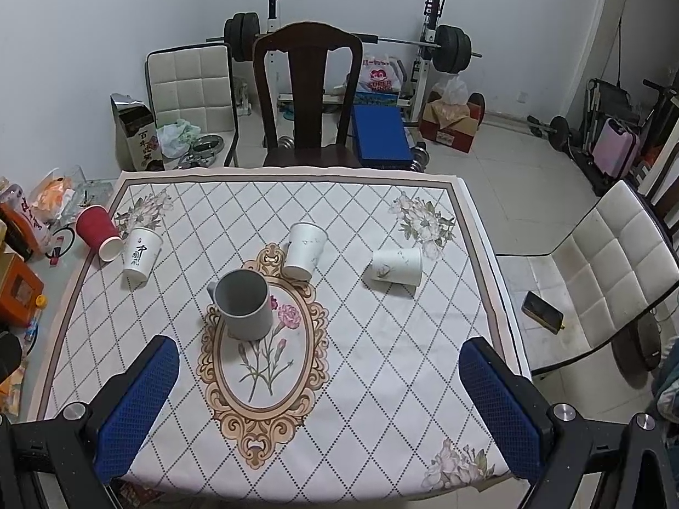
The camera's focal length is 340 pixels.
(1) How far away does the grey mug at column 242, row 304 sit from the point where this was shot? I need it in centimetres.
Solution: 52.3
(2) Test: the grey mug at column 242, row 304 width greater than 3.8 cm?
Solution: Yes.
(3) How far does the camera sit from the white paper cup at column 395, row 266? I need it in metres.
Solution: 0.571
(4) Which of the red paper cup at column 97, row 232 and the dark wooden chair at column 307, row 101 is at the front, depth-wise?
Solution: red paper cup
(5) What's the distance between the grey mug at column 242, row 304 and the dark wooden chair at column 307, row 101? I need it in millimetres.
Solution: 998
